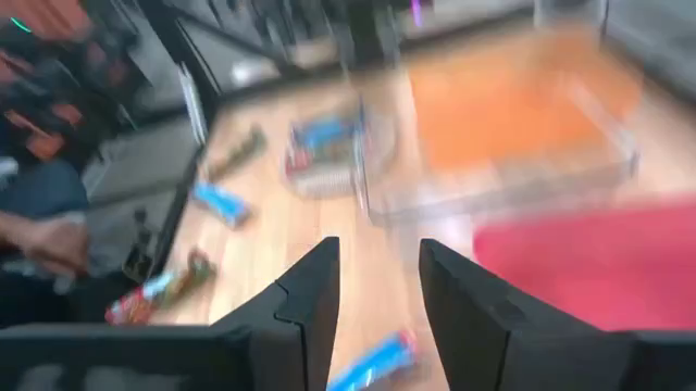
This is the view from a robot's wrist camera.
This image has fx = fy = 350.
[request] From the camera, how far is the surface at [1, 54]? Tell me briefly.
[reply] Somewhere near 22.8 in.
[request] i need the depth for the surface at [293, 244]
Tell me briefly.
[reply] Roughly 17.5 in.
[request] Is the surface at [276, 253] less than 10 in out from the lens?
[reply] Nope
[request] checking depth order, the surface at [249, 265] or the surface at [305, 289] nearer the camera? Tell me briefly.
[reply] The surface at [305, 289] is closest.
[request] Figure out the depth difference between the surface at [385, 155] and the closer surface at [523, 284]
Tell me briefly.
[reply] Looks like 7.1 in.
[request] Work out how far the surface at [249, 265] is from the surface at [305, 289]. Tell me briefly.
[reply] About 15.5 in.
